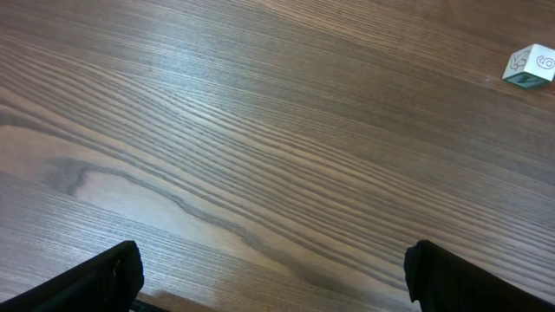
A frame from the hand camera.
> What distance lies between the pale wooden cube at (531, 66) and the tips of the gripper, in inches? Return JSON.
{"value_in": 13}
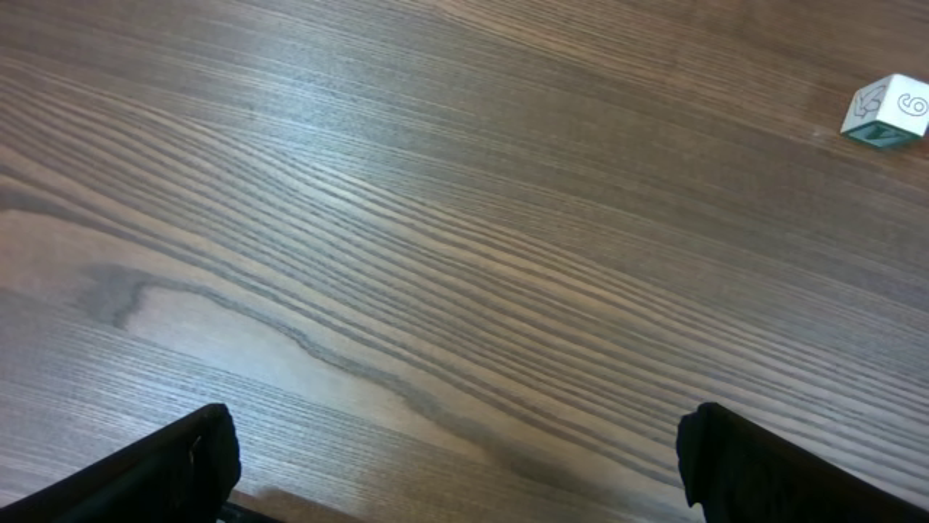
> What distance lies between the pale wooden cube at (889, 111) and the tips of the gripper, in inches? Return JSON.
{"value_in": 13}
